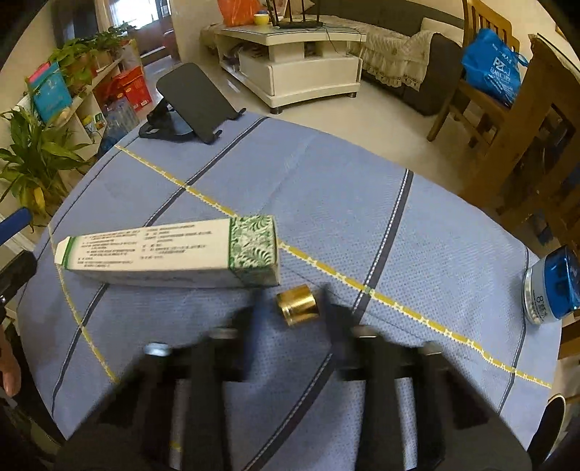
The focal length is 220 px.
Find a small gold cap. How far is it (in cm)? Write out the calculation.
Pixel: (298, 305)
Edge pixels: (281, 312), (315, 298)
Size in pixels = √((315 - 281)² + (312 - 298)²) = 37 px
True size ≈ 1.9 cm
Distance = focal length · true size / size in pixels = 220 · 1.9 / 37 = 11.3 cm
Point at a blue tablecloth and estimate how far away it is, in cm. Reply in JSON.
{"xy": [344, 203], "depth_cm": 16.4}
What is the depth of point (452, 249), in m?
0.141
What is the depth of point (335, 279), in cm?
13.5
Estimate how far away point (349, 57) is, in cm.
93.0
